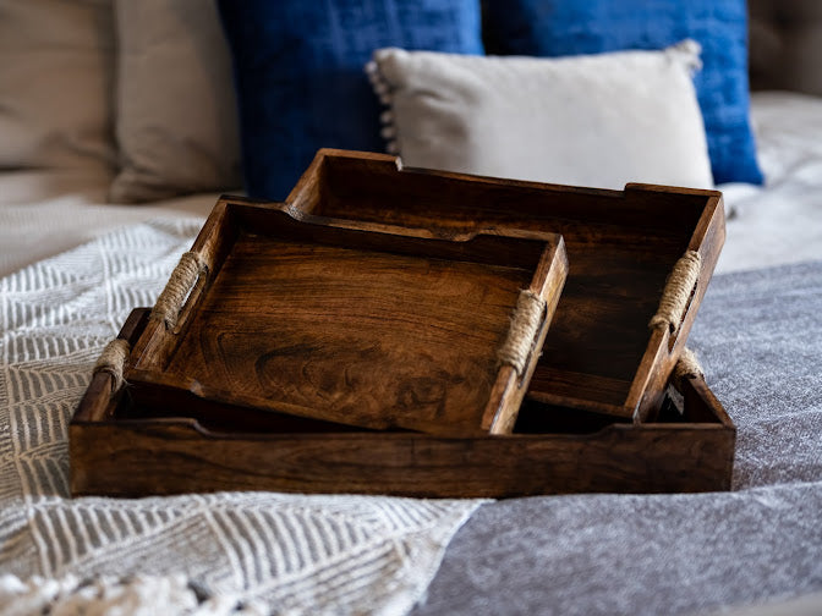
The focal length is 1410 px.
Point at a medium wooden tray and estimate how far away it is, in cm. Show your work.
Position in the image: (387, 456)
Endpoints: (69, 441), (729, 456)
Size in pixels = √((729 - 69)² + (456 - 441)²) = 660 px
Actual size ≈ 50.1 cm
Depth = focal length · actual size / size in pixels = 1410 · 50.1 / 660 = 107.0 cm
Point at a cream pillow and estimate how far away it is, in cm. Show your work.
Position in the image: (548, 116)
Endpoints: (382, 99), (702, 126)
Size in pixels = √((702 - 382)² + (126 - 99)²) = 321 px
Actual size ≈ 38.4 cm
Depth = focal length · actual size / size in pixels = 1410 · 38.4 / 321 = 168.7 cm
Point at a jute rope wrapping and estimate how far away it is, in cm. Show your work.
Position in the image: (522, 331)
Endpoints: (511, 366), (533, 292)
Size in pixels = √((533 - 511)² + (366 - 292)²) = 77 px
Actual size ≈ 5.9 cm
Depth = focal length · actual size / size in pixels = 1410 · 5.9 / 77 = 108.0 cm
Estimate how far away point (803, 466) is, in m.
1.15
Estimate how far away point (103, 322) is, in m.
1.40
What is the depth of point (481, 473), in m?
1.06
